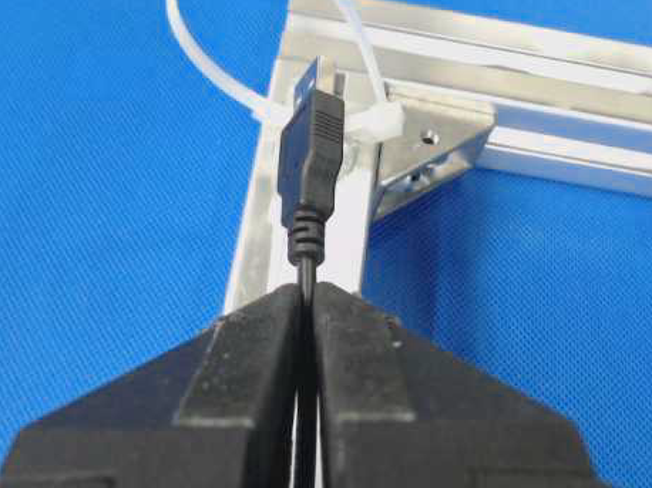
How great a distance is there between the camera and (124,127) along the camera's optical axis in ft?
0.82

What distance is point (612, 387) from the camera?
0.23 meters

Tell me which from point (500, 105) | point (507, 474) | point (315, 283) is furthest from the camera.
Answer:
point (500, 105)

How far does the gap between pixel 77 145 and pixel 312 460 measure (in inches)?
5.78

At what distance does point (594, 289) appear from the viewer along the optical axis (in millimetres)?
242

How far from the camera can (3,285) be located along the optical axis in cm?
22.2

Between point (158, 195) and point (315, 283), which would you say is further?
point (158, 195)

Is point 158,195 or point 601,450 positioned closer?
point 601,450

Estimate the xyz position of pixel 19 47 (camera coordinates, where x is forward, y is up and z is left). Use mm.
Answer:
(261, 55, 86)

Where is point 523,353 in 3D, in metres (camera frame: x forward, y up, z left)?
(0.229, -0.027, -0.049)

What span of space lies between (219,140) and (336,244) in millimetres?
62

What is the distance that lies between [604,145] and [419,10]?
0.197ft

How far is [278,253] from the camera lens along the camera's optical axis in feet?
0.66

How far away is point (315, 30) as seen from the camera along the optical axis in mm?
242

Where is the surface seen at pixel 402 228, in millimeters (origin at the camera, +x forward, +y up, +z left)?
(244, 4, -20)

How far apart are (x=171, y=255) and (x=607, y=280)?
11.3 centimetres

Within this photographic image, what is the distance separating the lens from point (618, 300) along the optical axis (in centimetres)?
24.1

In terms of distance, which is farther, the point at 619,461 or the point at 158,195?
the point at 158,195

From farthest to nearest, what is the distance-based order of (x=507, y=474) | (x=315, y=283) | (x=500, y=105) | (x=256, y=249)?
(x=500, y=105) → (x=256, y=249) → (x=315, y=283) → (x=507, y=474)

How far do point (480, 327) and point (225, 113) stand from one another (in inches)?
3.61

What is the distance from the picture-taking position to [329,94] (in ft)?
0.51

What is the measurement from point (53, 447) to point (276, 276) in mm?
119

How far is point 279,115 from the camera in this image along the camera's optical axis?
0.22 m
